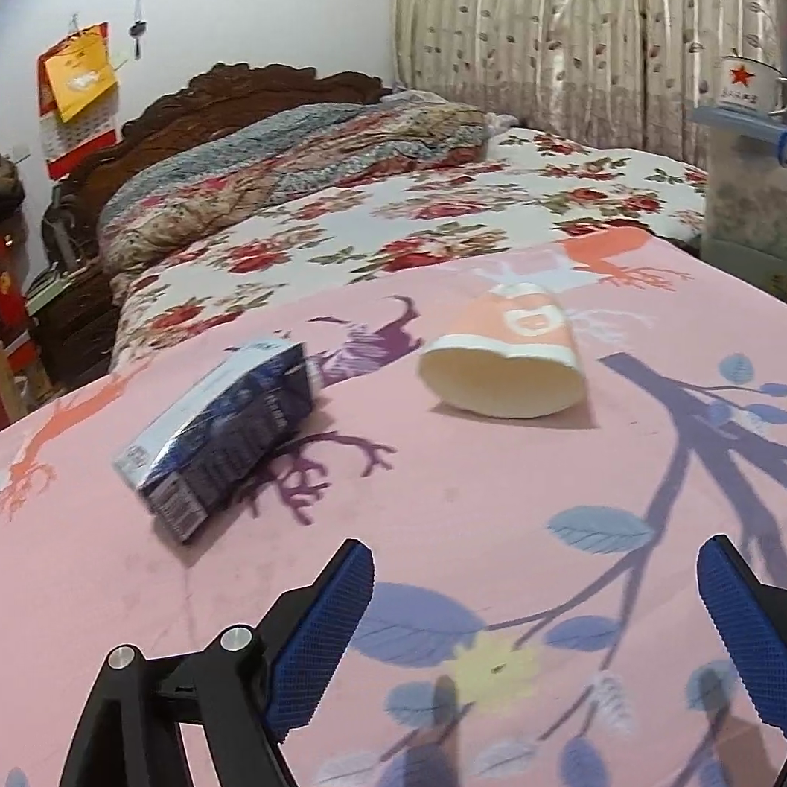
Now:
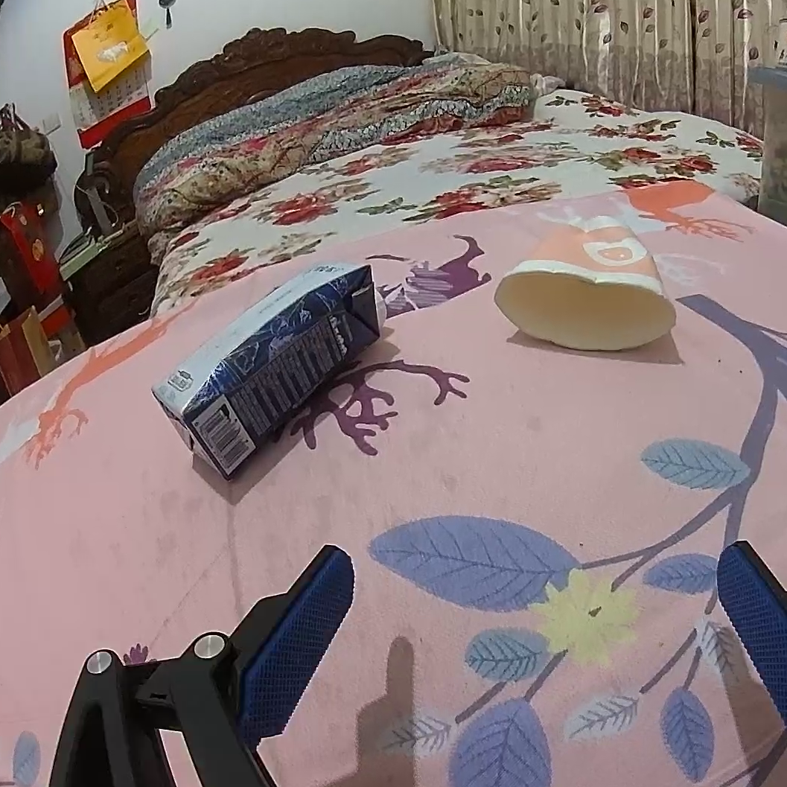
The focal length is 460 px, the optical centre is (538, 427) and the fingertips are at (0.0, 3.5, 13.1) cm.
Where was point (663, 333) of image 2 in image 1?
[578, 399]
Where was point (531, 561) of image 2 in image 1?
[443, 623]
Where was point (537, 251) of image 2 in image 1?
[460, 321]
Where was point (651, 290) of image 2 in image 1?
[561, 361]
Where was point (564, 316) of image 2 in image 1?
[482, 387]
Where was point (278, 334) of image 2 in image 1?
[221, 413]
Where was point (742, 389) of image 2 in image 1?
[653, 451]
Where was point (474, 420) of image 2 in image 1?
[397, 491]
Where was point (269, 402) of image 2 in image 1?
[216, 475]
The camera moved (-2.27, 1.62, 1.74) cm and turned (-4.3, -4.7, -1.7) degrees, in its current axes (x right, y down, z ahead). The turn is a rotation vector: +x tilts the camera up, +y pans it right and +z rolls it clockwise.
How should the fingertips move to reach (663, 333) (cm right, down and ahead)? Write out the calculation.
Same point in image 1: (578, 399)
Lens distortion: too large to triangulate
Depth by eye ≈ 22.8 cm
Right of the camera ≈ 6.5 cm
Down from the camera ≈ -4.8 cm
From the fingertips = (right, down, depth) - fingertips = (6.5, -4.8, 22.8) - (0.0, 3.5, 13.1) = (6.5, -8.3, 9.7) cm
Between the fingers? no
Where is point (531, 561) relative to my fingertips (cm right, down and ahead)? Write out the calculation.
Same point in image 1: (443, 623)
Lens distortion: too large to triangulate
Depth by eye ≈ 15.4 cm
Right of the camera = (x - centre x) · depth / focal length = (531 - 538) · 15.4 / 460 = -0.2 cm
Down from the camera = (y - centre y) · depth / focal length = (561 - 427) · 15.4 / 460 = 4.5 cm
From the fingertips = (right, down, depth) - fingertips = (-0.2, 4.5, 15.4) - (0.0, 3.5, 13.1) = (-0.2, 1.0, 2.3) cm
Between the fingers? no
